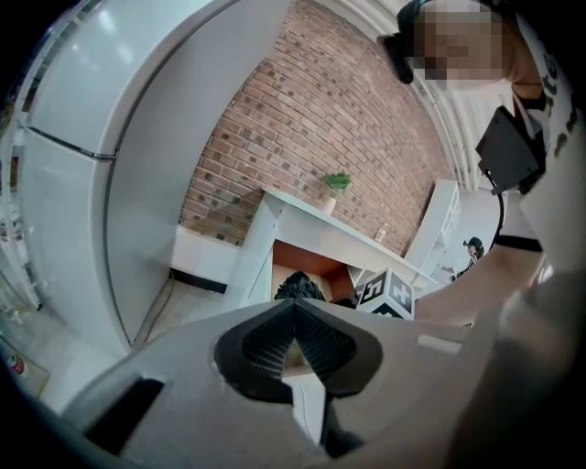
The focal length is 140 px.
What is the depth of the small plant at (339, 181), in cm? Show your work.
Physical span ≈ 14.3 cm
Edges: (325, 181), (350, 181)
Span in the image = 350 - 325 = 25 px
Distance from the camera = focal length · physical span / span in the image = 140 · 14.3 / 25 = 80.1 cm
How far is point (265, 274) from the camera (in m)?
0.279
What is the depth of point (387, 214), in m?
1.210
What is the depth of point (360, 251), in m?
0.378
